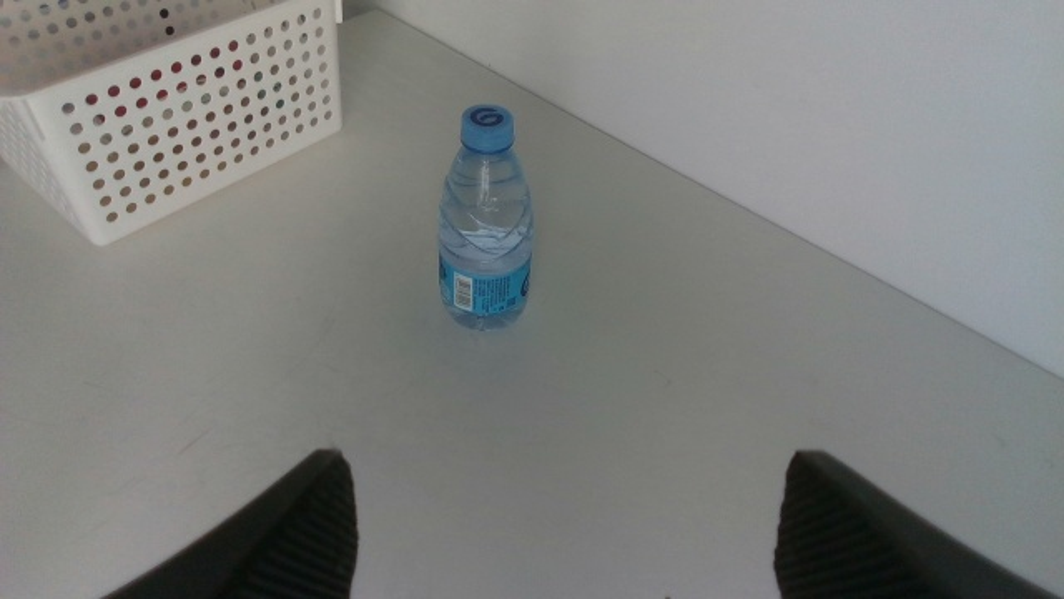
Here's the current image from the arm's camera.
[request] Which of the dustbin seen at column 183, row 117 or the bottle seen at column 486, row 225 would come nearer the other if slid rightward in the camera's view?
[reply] the dustbin
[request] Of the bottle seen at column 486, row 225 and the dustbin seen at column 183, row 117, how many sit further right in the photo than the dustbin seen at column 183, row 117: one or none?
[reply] one
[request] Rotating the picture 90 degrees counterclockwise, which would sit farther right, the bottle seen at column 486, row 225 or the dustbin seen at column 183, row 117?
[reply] the bottle
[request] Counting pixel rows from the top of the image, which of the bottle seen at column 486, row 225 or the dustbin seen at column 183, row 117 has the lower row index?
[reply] the dustbin
